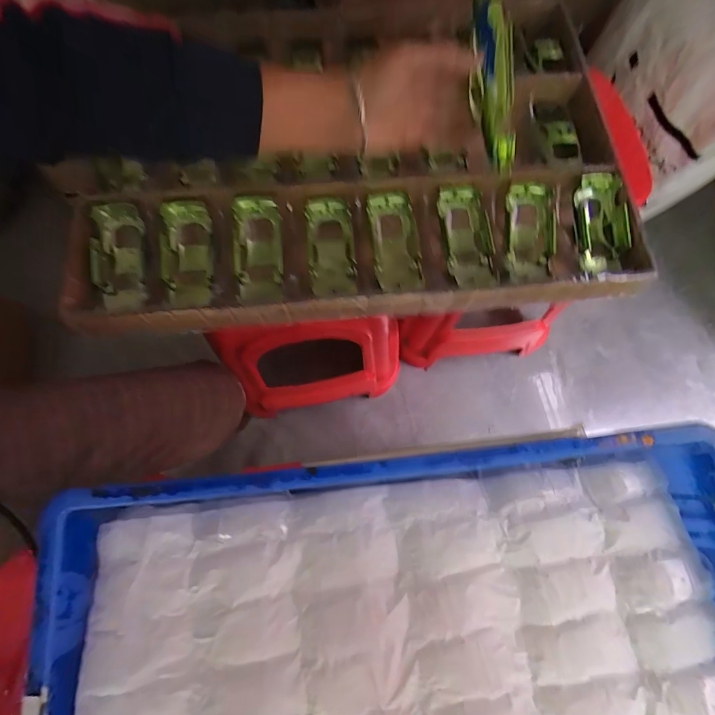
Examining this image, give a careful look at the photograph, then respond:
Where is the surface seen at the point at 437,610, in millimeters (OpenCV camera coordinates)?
(63, 199, 304)

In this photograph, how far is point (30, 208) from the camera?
1.03 m

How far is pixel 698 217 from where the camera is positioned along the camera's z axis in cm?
103.9

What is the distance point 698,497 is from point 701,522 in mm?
21

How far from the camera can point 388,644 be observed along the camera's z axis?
0.971 ft

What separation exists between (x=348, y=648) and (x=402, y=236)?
1.345ft

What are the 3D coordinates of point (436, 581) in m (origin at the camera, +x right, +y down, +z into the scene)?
(0.063, 0.180, 0.311)

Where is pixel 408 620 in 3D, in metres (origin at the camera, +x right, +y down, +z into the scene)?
(0.040, 0.206, 0.303)

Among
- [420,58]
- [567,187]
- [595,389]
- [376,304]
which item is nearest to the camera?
[420,58]

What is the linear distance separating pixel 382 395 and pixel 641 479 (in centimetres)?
63.1

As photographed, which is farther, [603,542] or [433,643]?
[603,542]

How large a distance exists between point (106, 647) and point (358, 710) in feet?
0.63

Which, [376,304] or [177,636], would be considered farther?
[376,304]

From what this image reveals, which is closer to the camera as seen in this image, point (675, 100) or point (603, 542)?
point (603, 542)

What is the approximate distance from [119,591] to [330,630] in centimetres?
16.9

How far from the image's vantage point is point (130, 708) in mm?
282

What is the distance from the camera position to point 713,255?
1.03 metres

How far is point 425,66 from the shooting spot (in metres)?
0.30

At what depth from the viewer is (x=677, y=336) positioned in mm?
964

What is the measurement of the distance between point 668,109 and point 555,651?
30.81 inches

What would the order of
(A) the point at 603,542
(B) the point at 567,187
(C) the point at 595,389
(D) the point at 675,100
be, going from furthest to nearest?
1. (C) the point at 595,389
2. (D) the point at 675,100
3. (B) the point at 567,187
4. (A) the point at 603,542

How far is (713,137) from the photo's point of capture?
60.9 cm

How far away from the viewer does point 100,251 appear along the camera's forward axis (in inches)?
17.82
